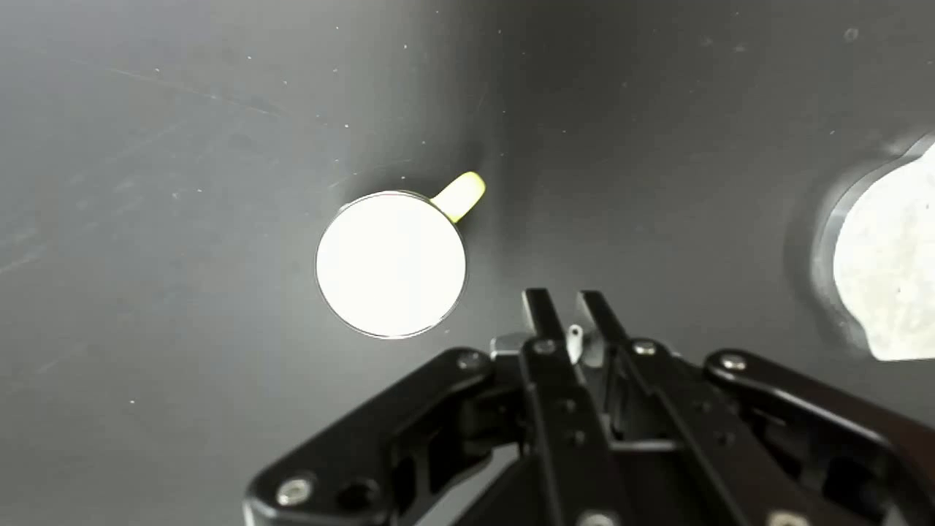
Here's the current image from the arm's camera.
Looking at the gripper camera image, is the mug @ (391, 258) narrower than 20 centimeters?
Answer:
Yes
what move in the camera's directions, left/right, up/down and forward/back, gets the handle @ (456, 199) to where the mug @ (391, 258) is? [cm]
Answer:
Left 4.1 centimeters, then down 3.8 centimeters, then back 0.7 centimeters
